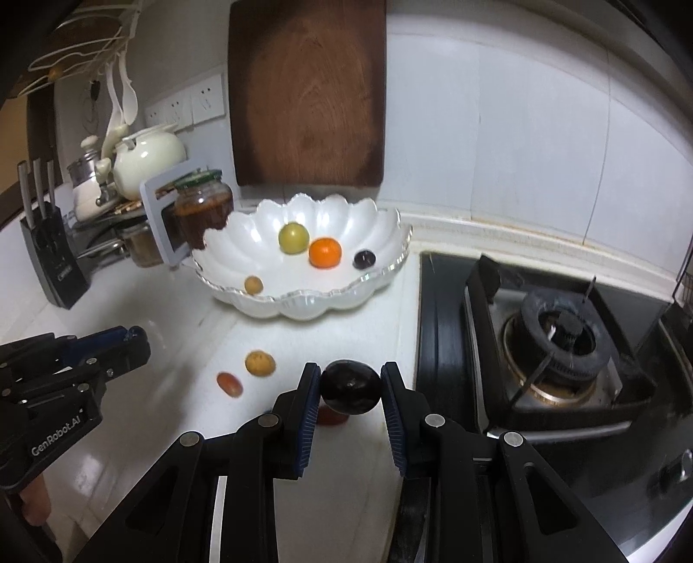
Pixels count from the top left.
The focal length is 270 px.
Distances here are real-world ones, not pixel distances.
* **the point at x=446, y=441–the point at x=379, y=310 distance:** 24.8 centimeters
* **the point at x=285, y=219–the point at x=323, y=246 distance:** 12.9 centimeters
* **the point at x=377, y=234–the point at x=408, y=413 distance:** 34.0 centimeters
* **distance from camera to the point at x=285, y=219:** 43.0 centimeters
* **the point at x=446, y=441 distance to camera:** 6.3 centimeters
